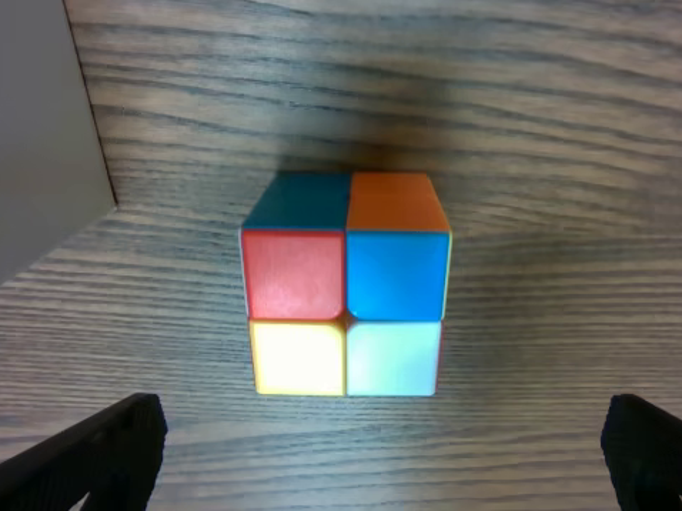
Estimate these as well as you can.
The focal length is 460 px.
Operator: how far is the hand from the cube at (391, 347) at the finger tips
[A] 27 mm
[B] 92 mm
[C] 15 mm
[D] 50 mm
Robot: A
